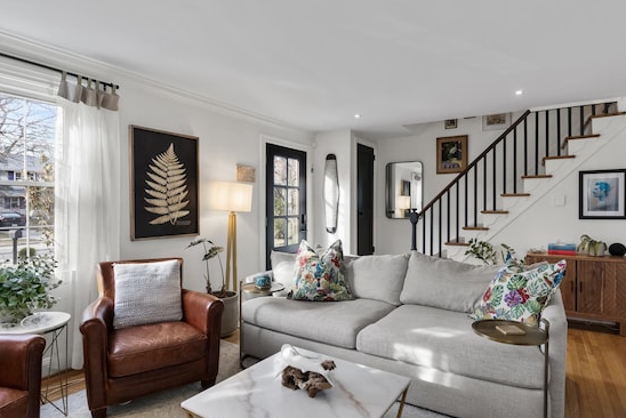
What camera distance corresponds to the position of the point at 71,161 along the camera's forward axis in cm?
295

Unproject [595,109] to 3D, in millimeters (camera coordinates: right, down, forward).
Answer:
(3357, -1184, 4380)

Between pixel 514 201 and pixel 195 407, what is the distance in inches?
165

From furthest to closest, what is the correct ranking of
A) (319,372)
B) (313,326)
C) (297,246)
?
(297,246) → (313,326) → (319,372)

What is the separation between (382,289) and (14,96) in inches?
121

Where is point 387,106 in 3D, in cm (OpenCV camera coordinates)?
(85, -115, 424)

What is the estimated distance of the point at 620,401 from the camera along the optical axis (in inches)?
90.4

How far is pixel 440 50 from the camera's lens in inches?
107

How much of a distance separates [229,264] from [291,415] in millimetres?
2729

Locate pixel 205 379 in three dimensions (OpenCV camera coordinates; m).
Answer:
(-0.73, 1.15, 2.52)

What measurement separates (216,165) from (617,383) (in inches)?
157

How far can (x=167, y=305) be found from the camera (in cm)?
276

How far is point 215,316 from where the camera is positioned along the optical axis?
8.42 feet

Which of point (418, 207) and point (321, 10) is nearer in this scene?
point (321, 10)

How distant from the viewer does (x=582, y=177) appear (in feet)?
13.3

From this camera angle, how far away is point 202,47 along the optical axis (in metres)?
2.74

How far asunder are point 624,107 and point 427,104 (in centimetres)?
204

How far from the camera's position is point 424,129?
5.86 metres

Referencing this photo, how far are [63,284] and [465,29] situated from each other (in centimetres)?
343

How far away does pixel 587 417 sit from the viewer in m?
2.13

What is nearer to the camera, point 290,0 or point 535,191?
point 290,0

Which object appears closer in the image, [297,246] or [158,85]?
[158,85]

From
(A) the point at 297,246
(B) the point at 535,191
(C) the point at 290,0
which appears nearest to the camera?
(C) the point at 290,0
